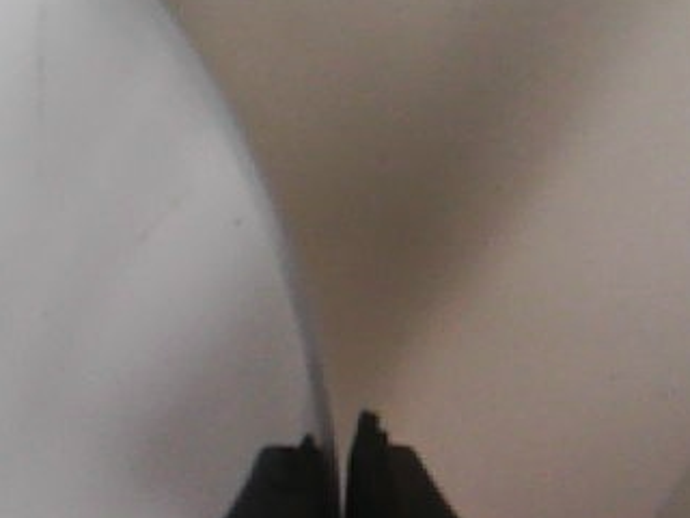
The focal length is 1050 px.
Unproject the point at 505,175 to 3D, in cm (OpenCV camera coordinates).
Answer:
(3.1, -1.6, 20.3)

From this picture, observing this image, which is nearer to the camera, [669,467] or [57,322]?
[57,322]

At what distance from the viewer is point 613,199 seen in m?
0.200

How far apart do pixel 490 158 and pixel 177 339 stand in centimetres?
7.6

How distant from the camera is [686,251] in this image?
0.196 m

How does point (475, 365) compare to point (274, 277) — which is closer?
point (274, 277)

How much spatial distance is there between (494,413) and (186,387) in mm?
68

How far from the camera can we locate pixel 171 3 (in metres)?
0.224

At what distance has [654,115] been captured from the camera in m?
0.199

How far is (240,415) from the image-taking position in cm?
15.8

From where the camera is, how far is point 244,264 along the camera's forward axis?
0.157 metres

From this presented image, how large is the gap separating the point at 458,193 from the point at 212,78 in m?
0.057

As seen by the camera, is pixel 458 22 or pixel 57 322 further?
pixel 458 22

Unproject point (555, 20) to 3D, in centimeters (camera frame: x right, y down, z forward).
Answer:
(4.0, -4.5, 20.3)

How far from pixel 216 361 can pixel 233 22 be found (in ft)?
0.276

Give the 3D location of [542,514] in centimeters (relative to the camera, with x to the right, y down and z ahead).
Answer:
(3.7, 4.9, 20.0)

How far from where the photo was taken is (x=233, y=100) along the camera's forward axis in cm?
22.3

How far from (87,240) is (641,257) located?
0.102 meters

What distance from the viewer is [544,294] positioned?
0.201 m

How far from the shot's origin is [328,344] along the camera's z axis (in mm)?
210
